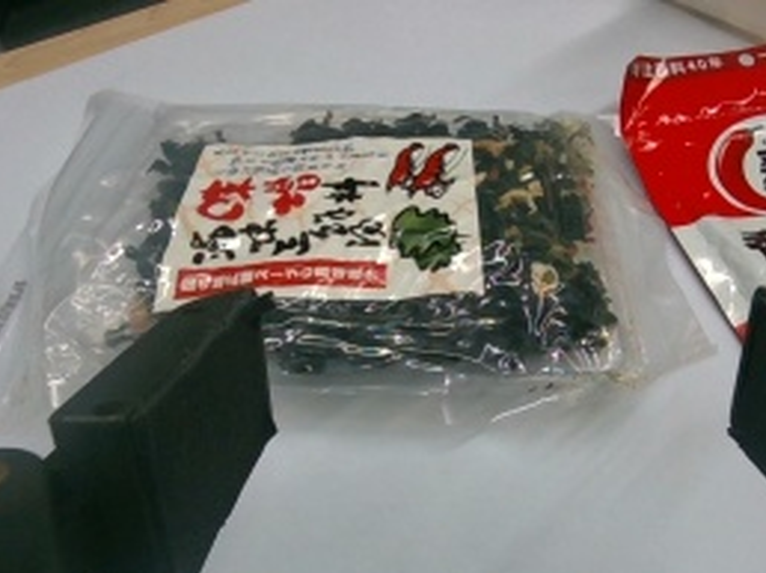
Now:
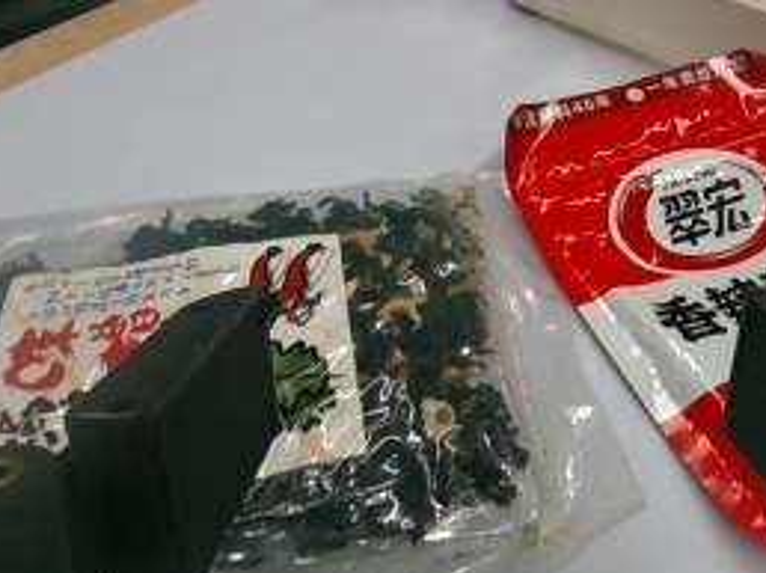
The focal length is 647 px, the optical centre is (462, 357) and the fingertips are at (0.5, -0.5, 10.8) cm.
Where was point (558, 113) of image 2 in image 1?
[673, 68]
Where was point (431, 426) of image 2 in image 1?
[538, 283]
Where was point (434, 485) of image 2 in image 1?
[535, 330]
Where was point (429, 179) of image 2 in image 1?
[550, 114]
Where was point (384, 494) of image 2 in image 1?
[494, 325]
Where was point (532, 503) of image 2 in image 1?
[617, 354]
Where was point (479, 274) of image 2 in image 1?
[588, 186]
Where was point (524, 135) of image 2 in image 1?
[639, 82]
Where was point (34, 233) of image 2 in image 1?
[218, 119]
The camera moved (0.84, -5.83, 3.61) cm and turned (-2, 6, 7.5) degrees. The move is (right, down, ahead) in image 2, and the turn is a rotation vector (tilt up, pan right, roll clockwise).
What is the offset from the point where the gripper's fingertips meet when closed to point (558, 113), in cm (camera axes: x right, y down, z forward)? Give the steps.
In image 1: (673, 68)
Lens distortion: small
Without the rotation = (673, 68) rotated by (2, -6, -7.5) degrees = (563, 28)
Parallax in y = 28 − 113 = -85 px
Pixels from centre = 28 − 357 = -329 px
Depth = (focal length × move down − pixels from centre × move ahead) / parallax = (647 × (-5.83) − (-329) × 3.61) / (-85) = (-3772.01 − (-1187.69)) / (-85) = -2584.32 / (-85) = 30.4 cm
Right of the camera = (x − centre x) × depth / focal length = (558 − 462) × 30.4 / 647 = 4.5 cm
Down from the camera = (y − centre y) × depth / focal length = (113 − 357) × 30.4 / 647 = -11.5 cm
From the fingertips = (right, down, depth) − fingertips = (4.5, -11.5, 30.4) − (0.5, -0.5, 10.8) = (4.0, -11.0, 19.6) cm
Between the fingers? no
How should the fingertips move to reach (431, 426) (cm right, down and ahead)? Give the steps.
In image 1: (538, 283)
Lens distortion: small
Without the rotation = (538, 283) rotated by (2, -6, -7.5) degrees = (459, 256)
Parallax in y = 256 − 426 = -170 px
Pixels from centre = 256 − 357 = -101 px
Depth = (focal length × move down − pixels from centre × move ahead) / parallax = (647 × (-5.83) − (-101) × 3.61) / (-170) = (-3772.01 − (-364.61)) / (-170) = -3407.4 / (-170) = 20.0 cm
Right of the camera = (x − centre x) × depth / focal length = (431 − 462) × 20.0 / 647 = -1.0 cm
Down from the camera = (y − centre y) × depth / focal length = (426 − 357) × 20.0 / 647 = 2.1 cm
From the fingertips = (right, down, depth) − fingertips = (-1.0, 2.1, 20.0) − (0.5, -0.5, 10.8) = (-1.5, 2.6, 9.2) cm
Between the fingers? no
